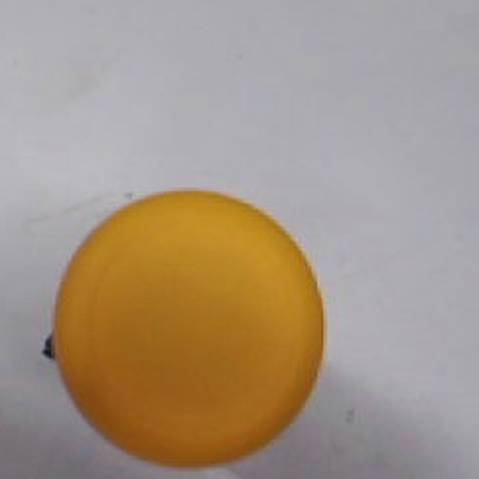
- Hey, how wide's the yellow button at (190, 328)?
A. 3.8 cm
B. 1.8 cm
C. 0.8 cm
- A
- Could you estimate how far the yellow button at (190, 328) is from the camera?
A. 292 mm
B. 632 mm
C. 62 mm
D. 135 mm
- D
